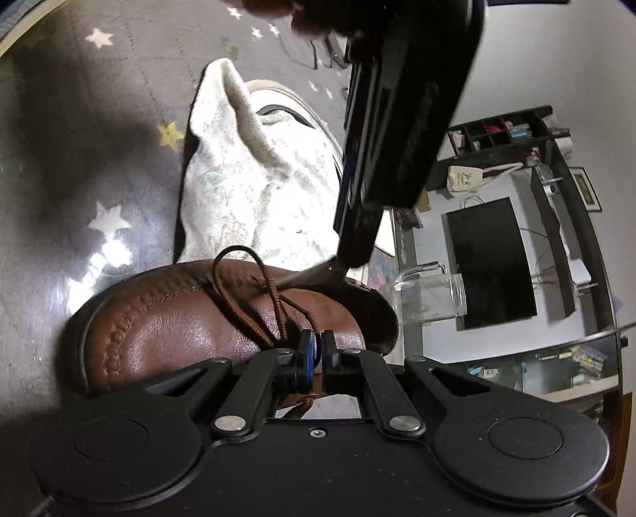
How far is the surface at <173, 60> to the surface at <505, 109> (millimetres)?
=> approximately 2888 mm
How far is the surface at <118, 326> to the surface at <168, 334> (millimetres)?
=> approximately 22 mm
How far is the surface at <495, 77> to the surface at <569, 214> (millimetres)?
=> approximately 1289 mm
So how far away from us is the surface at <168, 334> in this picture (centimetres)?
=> approximately 10.8 cm
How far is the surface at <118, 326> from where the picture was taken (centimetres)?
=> approximately 9.4 cm
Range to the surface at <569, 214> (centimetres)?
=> approximately 178.6 cm
